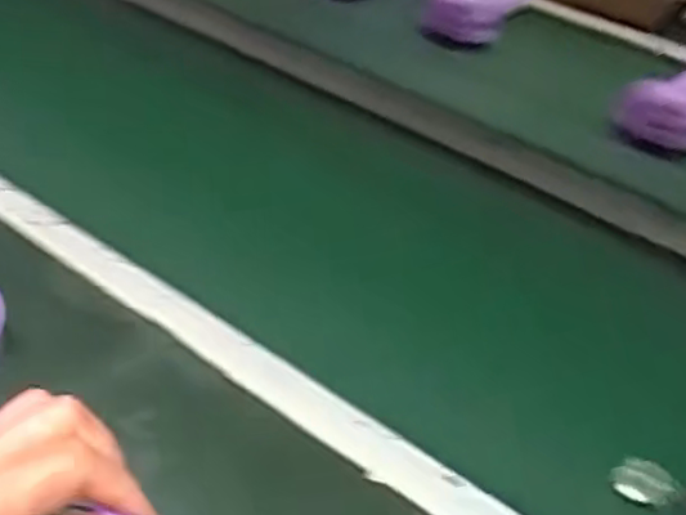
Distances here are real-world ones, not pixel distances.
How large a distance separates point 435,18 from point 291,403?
633 mm

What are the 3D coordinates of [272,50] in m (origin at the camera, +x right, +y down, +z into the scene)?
(-0.077, -0.224, 0.904)

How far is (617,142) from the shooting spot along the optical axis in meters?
0.85

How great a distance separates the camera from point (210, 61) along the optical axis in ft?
3.32

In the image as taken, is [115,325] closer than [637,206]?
Yes

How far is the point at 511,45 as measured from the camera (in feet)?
3.26

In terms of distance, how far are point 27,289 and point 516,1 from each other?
73.5 cm

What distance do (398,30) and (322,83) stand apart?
0.712 feet

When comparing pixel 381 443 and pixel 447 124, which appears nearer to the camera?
pixel 381 443

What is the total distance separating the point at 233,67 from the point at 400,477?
25.24 inches

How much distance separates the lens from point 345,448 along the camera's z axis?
0.50m

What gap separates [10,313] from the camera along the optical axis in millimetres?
546

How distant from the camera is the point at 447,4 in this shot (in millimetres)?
1000

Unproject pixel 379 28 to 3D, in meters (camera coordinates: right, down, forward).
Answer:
(0.044, -0.288, 1.068)

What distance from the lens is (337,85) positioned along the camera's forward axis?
0.87 meters

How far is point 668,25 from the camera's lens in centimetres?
114.6

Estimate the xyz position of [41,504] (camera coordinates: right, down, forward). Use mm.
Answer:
(-112, 92, 300)

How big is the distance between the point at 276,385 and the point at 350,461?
6.9 centimetres

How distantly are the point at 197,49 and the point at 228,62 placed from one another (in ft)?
0.14

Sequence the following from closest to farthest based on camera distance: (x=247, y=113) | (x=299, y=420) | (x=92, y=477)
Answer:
1. (x=92, y=477)
2. (x=299, y=420)
3. (x=247, y=113)

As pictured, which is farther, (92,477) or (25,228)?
(25,228)

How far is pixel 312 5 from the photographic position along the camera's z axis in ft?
3.65

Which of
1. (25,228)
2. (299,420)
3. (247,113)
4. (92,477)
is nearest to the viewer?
(92,477)
